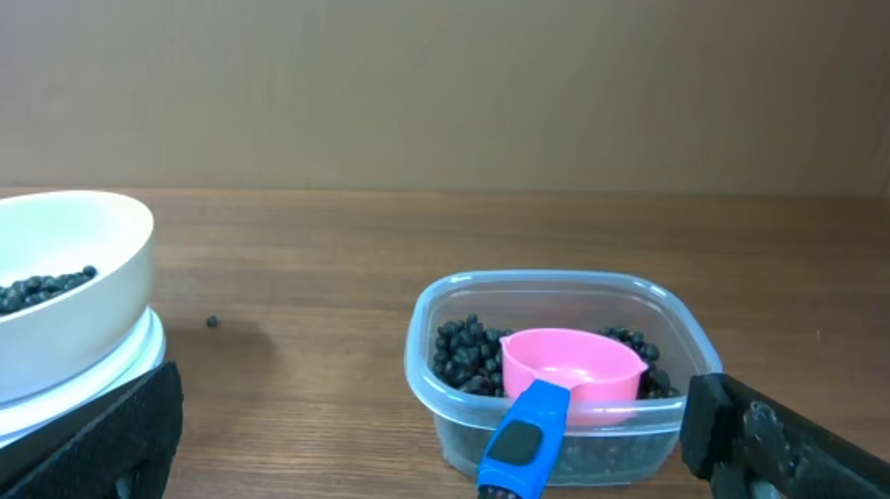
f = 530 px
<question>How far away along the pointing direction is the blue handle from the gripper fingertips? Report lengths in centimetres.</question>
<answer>Still 6.0 cm.</answer>
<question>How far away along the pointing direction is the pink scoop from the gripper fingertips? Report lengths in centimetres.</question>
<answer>Still 17.3 cm.</answer>
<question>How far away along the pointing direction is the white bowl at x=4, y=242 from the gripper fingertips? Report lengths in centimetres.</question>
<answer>Still 25.2 cm.</answer>
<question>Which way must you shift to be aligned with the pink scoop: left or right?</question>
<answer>Right.</answer>
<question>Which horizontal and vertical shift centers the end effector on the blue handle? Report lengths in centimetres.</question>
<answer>Slide 2.7 cm to the right and 9.0 cm down.</answer>
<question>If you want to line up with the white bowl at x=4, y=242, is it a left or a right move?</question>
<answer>Hmm, left.</answer>
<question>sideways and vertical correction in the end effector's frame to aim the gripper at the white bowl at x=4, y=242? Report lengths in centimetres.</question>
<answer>The alignment correction needed for the white bowl at x=4, y=242 in the gripper's frame is 31.0 cm to the left and 10.8 cm down.</answer>
